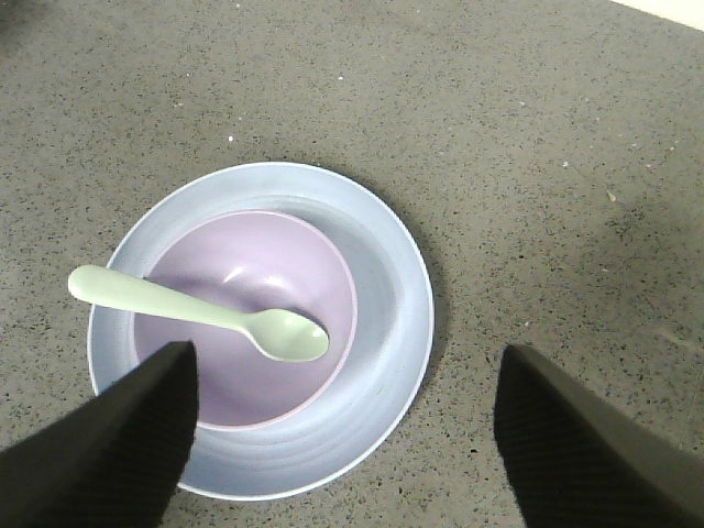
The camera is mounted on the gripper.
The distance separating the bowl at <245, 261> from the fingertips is 26cm.
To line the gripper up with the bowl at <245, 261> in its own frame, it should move 7cm left and 7cm down.
